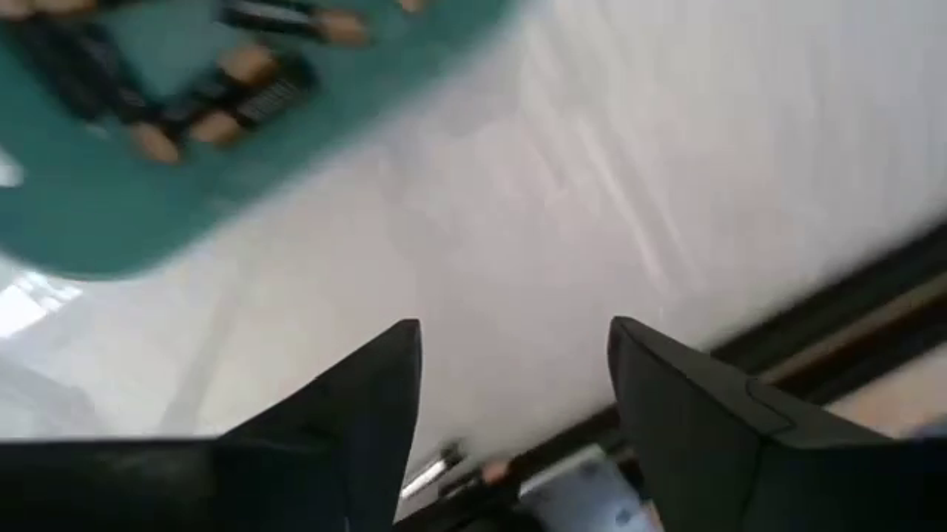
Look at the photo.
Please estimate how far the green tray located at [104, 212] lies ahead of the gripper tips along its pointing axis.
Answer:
I'd say 7.7cm.
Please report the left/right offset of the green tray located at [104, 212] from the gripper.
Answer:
It's 14.6cm to the left.
